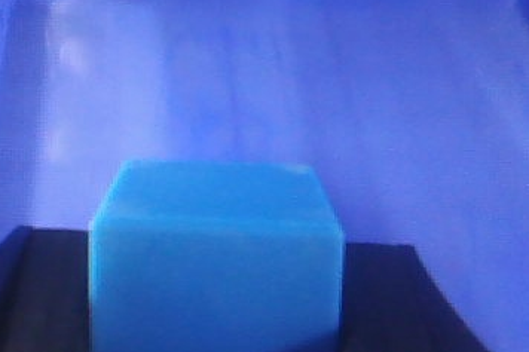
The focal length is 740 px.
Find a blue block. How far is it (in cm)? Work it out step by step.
Position in the image: (216, 279)
Edge pixels: (92, 305), (340, 312)
Apparent span = √((340 − 92)² + (312 − 305)²) = 248 px
Physical span ≈ 3.3 cm
Distance = focal length × physical span ÷ apparent span = 740 × 3.3 ÷ 248 = 9.8 cm
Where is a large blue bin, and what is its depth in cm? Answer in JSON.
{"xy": [3, 0], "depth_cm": 40.8}
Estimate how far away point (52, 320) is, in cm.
9.2
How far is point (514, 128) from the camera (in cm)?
38.4
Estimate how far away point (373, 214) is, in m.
0.349
